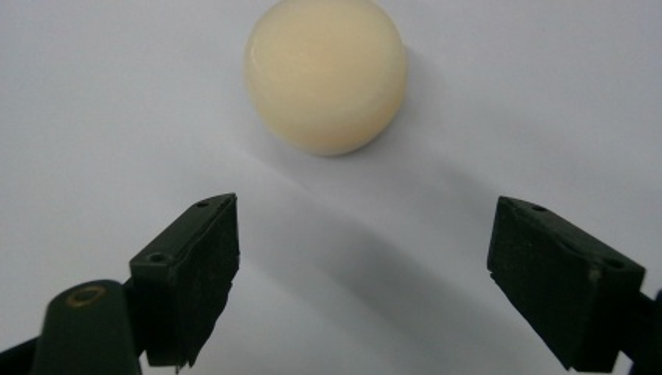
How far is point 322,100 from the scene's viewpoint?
0.418 ft

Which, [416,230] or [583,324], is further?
[416,230]

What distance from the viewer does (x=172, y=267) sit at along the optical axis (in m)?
0.062

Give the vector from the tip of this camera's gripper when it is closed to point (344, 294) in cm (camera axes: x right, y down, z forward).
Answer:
(-0.3, 3.6, 2.3)

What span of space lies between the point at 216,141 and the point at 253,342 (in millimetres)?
88

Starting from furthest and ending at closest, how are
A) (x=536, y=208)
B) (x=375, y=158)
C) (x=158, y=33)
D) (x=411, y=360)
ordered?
1. (x=158, y=33)
2. (x=375, y=158)
3. (x=411, y=360)
4. (x=536, y=208)

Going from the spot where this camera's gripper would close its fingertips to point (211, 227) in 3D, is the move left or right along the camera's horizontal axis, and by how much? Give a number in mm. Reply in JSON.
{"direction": "left", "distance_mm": 36}

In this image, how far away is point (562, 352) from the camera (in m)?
0.069

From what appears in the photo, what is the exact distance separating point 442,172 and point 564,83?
7.3 cm

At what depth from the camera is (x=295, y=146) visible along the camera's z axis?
0.468 feet

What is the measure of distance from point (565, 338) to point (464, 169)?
87 millimetres

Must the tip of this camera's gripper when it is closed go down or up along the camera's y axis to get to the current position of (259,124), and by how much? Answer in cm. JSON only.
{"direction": "up", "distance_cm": 3.5}

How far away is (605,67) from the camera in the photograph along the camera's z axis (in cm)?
15.6

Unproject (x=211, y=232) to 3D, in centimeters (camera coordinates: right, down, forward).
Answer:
(-2.7, 1.0, 7.6)

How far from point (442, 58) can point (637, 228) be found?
0.356 feet

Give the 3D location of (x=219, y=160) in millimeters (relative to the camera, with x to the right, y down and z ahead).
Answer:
(-50, -12, 153)

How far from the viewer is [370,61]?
0.425 ft

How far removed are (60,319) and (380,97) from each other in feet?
0.368

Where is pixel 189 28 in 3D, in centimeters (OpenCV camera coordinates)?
(-7.1, -8.0, 17.1)

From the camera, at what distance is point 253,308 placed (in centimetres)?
13.6

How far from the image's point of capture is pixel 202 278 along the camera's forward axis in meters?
0.071

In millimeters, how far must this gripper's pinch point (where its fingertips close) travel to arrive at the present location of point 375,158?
42

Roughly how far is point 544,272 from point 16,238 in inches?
7.93

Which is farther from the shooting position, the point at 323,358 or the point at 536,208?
the point at 323,358

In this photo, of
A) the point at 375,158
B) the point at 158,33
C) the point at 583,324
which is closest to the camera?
the point at 583,324

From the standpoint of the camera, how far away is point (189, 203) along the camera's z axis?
14.8 centimetres
